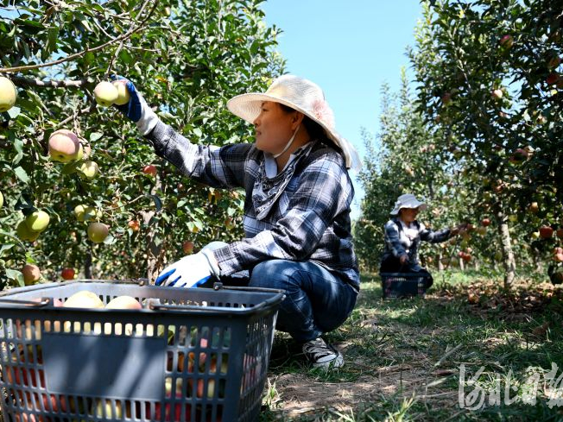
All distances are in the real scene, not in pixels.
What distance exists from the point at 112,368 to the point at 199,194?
2665 mm

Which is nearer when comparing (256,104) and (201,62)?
(256,104)

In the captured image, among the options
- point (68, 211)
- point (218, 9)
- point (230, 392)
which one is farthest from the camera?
point (218, 9)

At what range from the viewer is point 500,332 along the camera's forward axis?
277 cm

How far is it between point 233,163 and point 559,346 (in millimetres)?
1689

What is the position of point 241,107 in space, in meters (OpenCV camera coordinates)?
(-0.21, -0.54, 2.73)

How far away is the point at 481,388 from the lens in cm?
173

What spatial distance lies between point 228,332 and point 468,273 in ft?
28.4

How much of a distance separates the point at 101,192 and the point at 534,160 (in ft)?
8.62

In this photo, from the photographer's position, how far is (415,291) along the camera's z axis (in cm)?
546

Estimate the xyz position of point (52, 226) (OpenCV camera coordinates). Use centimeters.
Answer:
(-170, 12, 382)

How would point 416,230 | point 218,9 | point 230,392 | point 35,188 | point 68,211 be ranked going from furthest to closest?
point 416,230 > point 218,9 > point 68,211 > point 35,188 > point 230,392

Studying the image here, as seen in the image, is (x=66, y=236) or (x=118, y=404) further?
(x=66, y=236)

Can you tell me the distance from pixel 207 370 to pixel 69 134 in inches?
46.2

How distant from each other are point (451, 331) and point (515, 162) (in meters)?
1.84

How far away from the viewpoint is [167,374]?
119 cm

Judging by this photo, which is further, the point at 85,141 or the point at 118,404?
the point at 85,141

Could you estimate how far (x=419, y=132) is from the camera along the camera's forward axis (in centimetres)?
989

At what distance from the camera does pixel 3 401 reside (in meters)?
1.29

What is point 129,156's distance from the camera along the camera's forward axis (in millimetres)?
3645

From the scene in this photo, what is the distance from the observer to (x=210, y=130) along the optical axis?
3.63 meters

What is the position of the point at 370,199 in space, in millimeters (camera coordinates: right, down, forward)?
(1916, -244, 11375)

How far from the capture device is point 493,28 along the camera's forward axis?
14.1ft
